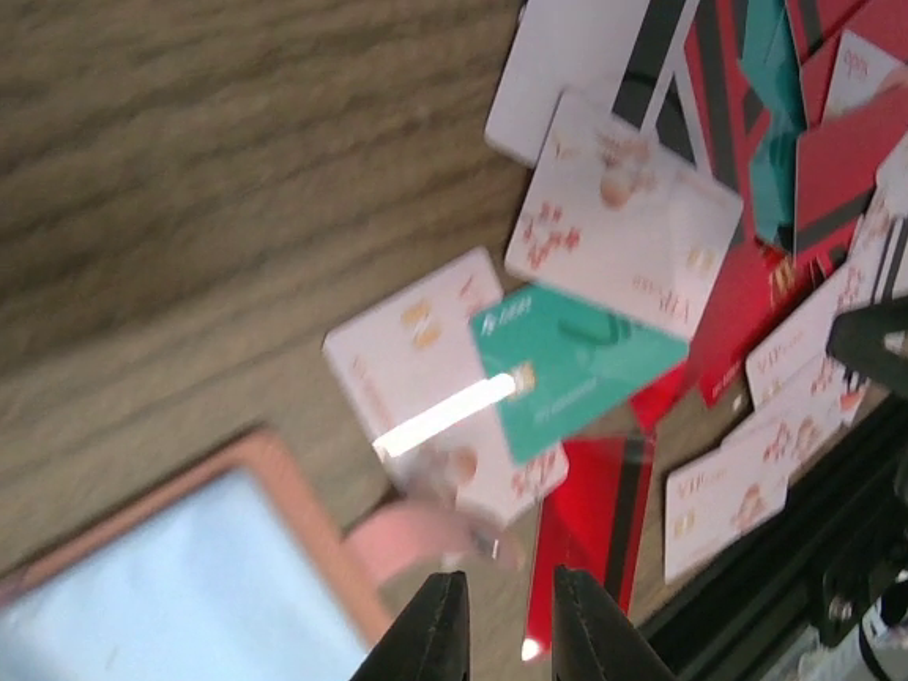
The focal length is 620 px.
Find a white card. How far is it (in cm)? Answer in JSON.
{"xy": [621, 227], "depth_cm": 19.9}
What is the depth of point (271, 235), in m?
0.145
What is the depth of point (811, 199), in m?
0.248
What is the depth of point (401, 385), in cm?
17.2
